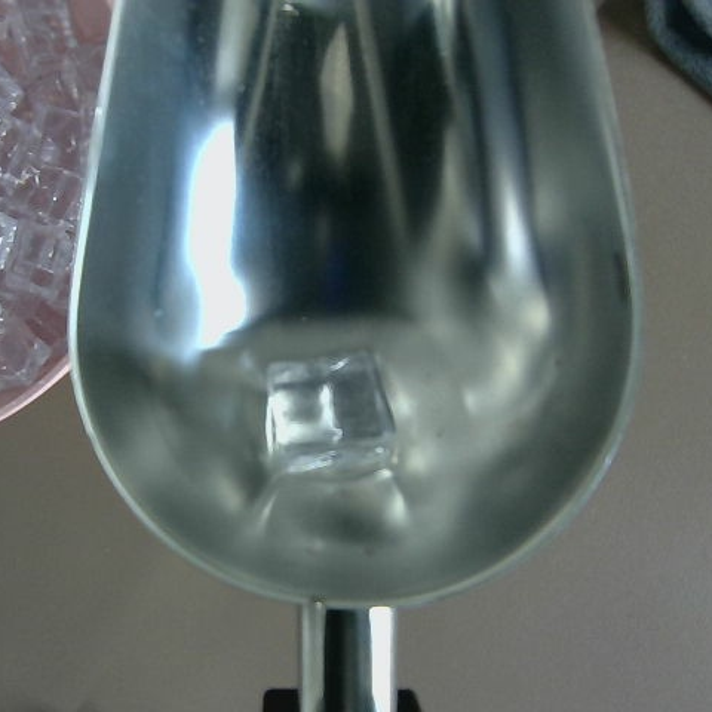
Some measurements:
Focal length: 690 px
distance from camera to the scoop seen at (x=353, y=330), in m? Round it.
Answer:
0.15 m
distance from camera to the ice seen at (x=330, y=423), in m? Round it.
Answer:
0.14 m
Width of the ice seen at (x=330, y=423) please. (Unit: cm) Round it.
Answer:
3 cm
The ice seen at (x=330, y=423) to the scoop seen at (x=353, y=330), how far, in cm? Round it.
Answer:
2 cm
